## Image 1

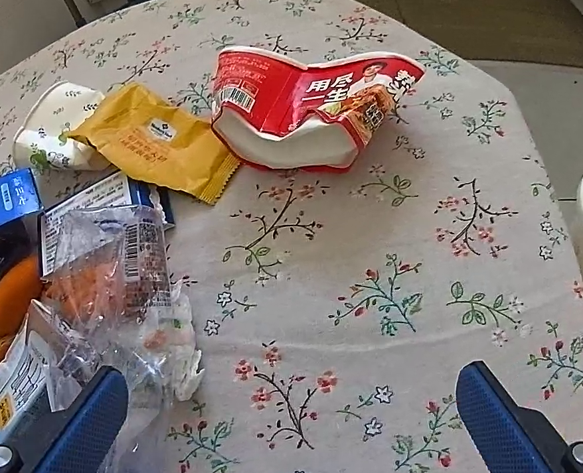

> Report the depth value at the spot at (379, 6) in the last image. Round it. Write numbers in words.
seventy-eight centimetres
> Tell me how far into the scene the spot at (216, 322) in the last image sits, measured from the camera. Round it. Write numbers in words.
twenty-three centimetres
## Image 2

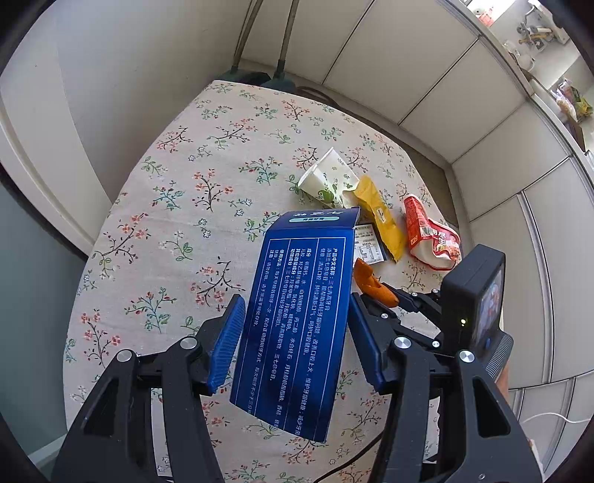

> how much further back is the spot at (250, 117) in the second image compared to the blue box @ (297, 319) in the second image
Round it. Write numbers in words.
twenty-two centimetres
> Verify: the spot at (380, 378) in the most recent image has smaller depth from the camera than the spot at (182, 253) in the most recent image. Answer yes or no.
yes
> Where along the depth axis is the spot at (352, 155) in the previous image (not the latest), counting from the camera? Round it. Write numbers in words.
twenty-three centimetres
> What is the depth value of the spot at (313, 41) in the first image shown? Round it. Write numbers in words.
thirty-four centimetres
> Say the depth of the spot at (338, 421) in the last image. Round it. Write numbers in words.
twenty-one centimetres
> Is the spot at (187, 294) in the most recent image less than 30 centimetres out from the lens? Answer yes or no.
yes
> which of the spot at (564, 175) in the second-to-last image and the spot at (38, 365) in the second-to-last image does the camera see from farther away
the spot at (564, 175) in the second-to-last image
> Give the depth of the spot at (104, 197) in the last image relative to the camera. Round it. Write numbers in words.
twenty-one centimetres
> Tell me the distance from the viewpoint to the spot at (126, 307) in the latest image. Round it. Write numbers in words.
eighteen centimetres
